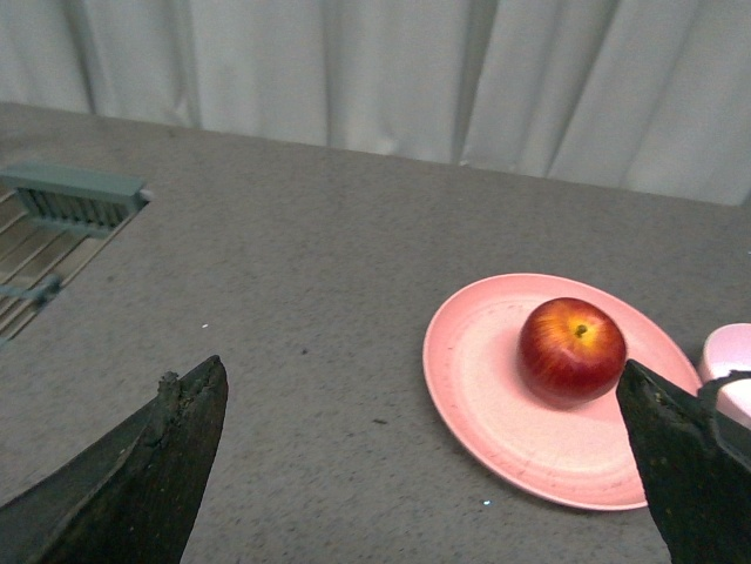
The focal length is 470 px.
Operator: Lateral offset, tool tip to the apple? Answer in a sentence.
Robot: Compared with the fingertips, the apple sits off to the side by 13.5 cm right.
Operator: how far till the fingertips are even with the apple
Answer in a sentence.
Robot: Moving straight along its axis, the tool tip reaches the level of the apple after 19.6 cm.
